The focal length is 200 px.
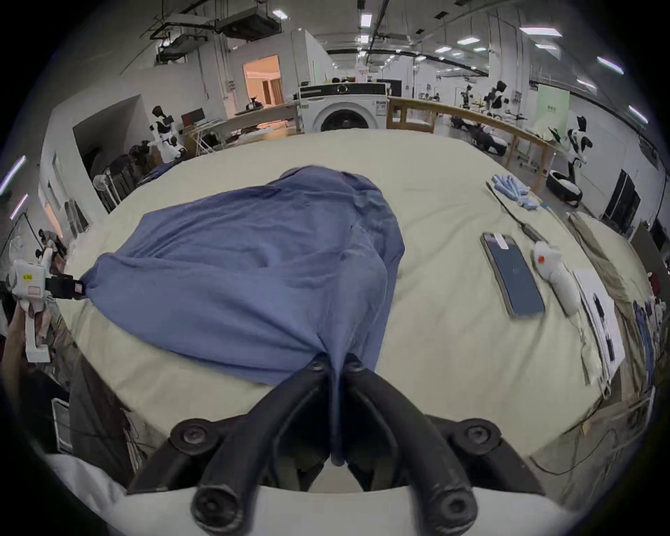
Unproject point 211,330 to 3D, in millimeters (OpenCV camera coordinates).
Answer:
(-100, 50, 135)

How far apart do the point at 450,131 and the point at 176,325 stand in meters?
6.413

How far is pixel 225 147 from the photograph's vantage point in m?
1.494

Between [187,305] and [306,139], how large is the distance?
83.6cm

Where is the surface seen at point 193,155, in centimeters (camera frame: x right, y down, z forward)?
(-267.5, -213.3, 273.3)

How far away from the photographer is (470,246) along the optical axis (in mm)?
241

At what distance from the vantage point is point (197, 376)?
0.492 feet

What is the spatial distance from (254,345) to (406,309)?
14.4 centimetres

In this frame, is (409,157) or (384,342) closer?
(384,342)

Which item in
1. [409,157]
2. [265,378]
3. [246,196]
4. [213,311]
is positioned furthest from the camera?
[409,157]

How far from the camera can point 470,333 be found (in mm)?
162

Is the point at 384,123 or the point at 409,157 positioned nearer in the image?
the point at 409,157

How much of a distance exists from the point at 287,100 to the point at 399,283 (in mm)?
6577

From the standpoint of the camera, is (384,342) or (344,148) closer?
(384,342)

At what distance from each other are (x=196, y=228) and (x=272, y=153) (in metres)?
0.503

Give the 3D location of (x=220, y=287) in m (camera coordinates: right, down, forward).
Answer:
(-0.098, 0.017, 0.152)

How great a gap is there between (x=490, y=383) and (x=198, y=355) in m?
0.258

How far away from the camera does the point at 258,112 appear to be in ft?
3.537

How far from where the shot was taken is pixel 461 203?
12.56 inches

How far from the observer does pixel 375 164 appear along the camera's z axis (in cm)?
45.6

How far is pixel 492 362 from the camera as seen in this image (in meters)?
0.138

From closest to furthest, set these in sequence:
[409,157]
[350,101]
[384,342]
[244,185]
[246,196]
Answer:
1. [384,342]
2. [246,196]
3. [244,185]
4. [409,157]
5. [350,101]

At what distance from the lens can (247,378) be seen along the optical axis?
0.401 feet
